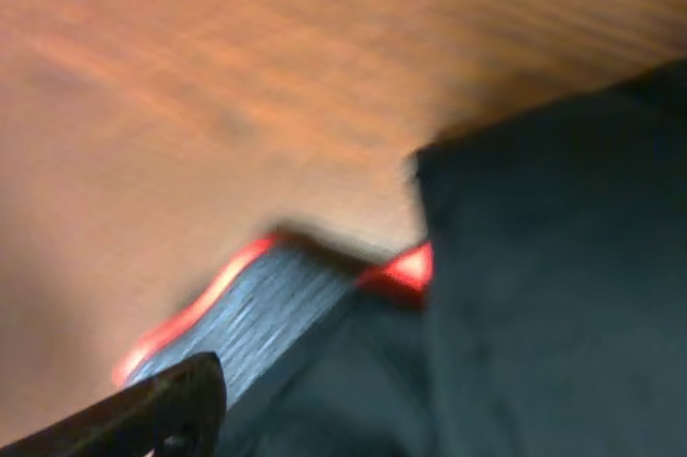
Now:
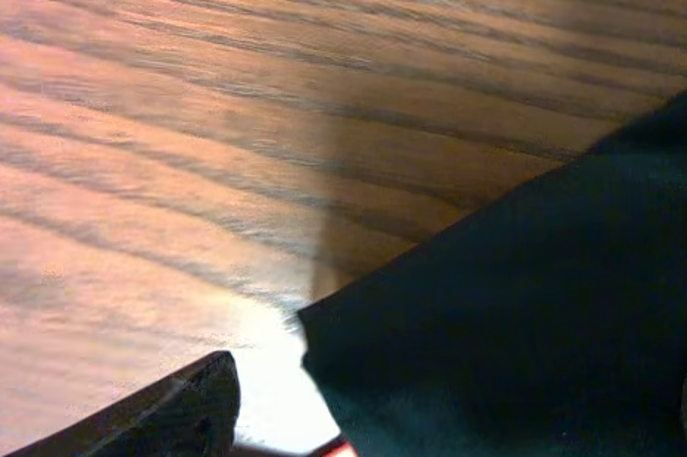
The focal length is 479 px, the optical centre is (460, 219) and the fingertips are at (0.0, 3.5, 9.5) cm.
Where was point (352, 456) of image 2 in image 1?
[428, 249]
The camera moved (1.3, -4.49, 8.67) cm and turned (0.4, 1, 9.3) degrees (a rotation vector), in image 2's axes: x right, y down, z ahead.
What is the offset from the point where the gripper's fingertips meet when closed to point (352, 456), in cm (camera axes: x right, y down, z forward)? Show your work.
Same point in image 1: (428, 249)
Lens distortion: small
With the camera's turn undone = (428, 249) rotated by (-0.4, -1, -9.3) degrees = (425, 258)
Disparity in y = 258 - 456 = -198 px
Pixels from centre = 258 - 219 = 39 px
Depth = (focal length * move down - pixels from centre * move ahead) / disparity = (479 * (-4.49) - 39 * 8.67) / (-198) = (-2150.71 - 338.13) / (-198) = -2488.84 / (-198) = 12.6 cm
Right of the camera = (x - centre x) * depth / focal length = (352 - 460) * 12.6 / 479 = -2.8 cm
Down from the camera = (y - centre y) * depth / focal length = (456 - 219) * 12.6 / 479 = 6.2 cm
From the fingertips = (right, down, depth) - fingertips = (-2.8, 6.2, 12.6) - (0.0, 3.5, 9.5) = (-2.8, 2.7, 3.1) cm
If I closed now, would that point be between the fingertips? no
